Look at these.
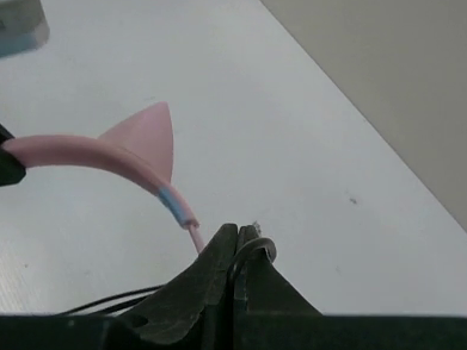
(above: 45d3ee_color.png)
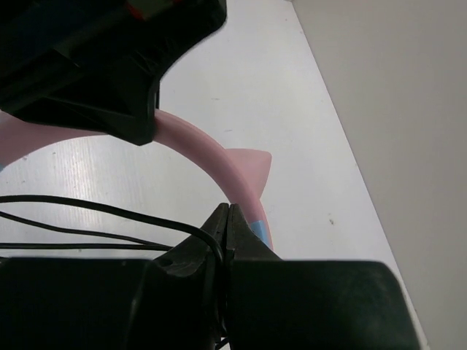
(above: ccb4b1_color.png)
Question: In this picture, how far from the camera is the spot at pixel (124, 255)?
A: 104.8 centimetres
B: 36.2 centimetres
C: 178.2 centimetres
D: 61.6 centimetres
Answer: B

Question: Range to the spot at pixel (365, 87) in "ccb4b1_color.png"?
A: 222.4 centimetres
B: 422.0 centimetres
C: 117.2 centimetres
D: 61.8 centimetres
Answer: D

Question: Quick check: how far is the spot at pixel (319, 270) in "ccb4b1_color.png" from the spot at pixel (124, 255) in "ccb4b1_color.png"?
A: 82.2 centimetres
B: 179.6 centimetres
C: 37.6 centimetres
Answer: C

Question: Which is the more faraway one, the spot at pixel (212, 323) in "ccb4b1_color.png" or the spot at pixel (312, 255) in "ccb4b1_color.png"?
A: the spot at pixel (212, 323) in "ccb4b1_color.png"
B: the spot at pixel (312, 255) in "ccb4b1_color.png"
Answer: B

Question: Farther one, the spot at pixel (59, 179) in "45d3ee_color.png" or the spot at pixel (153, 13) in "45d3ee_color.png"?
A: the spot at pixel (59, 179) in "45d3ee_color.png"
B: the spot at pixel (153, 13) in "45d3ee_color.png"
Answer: B

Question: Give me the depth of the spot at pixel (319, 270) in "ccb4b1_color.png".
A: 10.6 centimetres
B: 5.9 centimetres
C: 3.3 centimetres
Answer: C

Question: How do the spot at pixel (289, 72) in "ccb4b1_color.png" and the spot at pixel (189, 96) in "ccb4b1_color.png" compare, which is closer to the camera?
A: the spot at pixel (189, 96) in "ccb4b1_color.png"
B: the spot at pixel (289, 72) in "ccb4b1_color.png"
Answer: A

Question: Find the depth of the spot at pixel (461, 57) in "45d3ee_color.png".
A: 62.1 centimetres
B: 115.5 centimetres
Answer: A

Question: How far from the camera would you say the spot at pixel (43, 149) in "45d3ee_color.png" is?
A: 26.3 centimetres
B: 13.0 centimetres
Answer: A

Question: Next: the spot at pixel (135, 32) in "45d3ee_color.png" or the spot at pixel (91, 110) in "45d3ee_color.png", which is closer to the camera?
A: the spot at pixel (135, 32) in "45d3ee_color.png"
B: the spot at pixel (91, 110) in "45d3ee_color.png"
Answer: B

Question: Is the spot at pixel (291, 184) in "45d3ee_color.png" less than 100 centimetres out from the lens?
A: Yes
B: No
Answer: A

